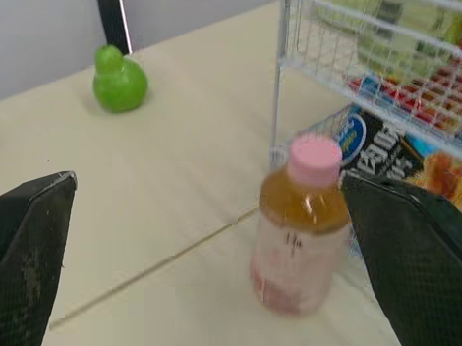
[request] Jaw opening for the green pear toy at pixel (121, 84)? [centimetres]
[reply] 7.0 cm
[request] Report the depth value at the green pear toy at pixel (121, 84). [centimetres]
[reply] 49.9 cm
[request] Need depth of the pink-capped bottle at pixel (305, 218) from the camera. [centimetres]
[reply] 22.9 cm
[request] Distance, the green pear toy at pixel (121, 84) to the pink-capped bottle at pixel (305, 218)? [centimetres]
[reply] 33.2 cm
